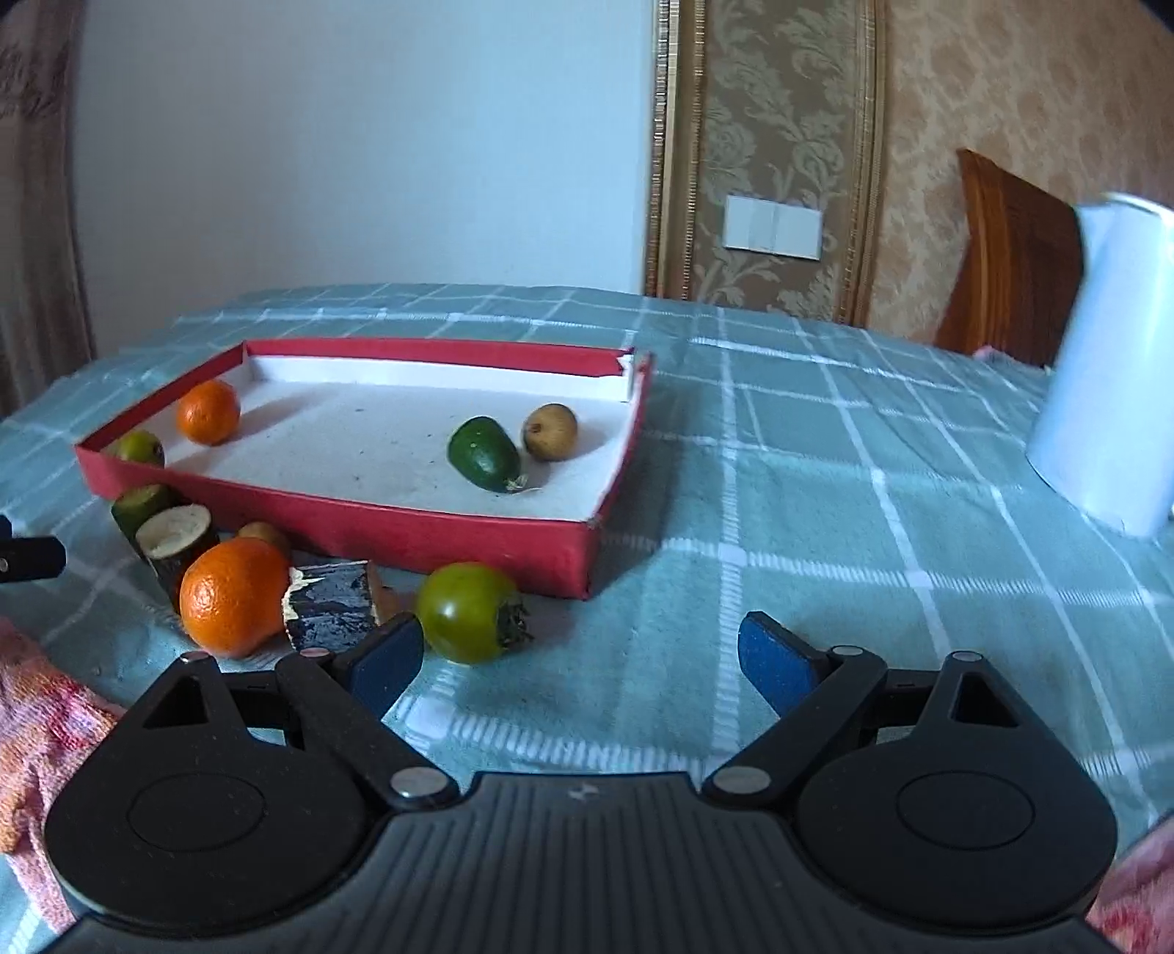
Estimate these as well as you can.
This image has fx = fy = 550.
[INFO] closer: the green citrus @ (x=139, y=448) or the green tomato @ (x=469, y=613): The green tomato.
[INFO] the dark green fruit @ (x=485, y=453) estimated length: 4.3cm.
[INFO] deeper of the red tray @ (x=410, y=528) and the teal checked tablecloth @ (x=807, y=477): The teal checked tablecloth.
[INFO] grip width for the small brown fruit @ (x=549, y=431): 2.8cm.
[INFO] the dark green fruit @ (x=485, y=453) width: 2.8cm.
